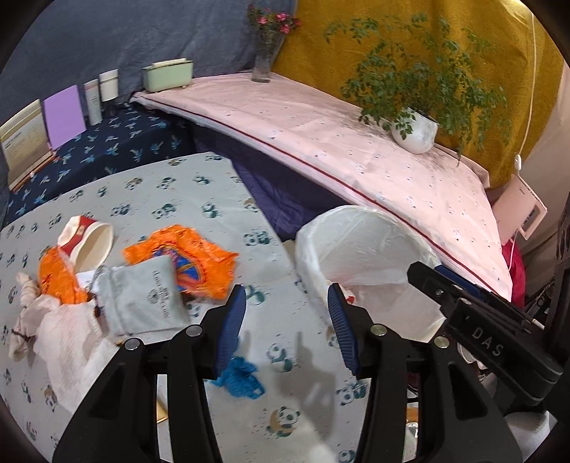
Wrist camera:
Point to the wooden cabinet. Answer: I'd need a view that shows the wooden cabinet, and this one doesn't.
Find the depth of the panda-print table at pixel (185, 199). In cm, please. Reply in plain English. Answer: Roughly 31.8cm.
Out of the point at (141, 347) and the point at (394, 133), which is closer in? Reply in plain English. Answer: Should be the point at (141, 347).
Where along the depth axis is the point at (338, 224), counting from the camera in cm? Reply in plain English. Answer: The depth is 36.8cm.
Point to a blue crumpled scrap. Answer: (242, 377)
